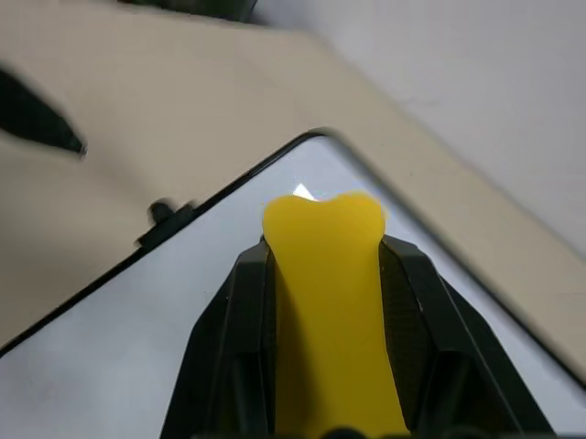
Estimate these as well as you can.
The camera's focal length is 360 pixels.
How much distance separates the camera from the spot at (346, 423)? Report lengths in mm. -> about 81 mm
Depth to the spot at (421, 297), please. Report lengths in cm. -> about 6.8 cm
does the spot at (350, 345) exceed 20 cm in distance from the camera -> no
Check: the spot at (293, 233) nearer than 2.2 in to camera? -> no
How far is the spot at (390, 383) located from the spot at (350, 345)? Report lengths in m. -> about 0.012 m
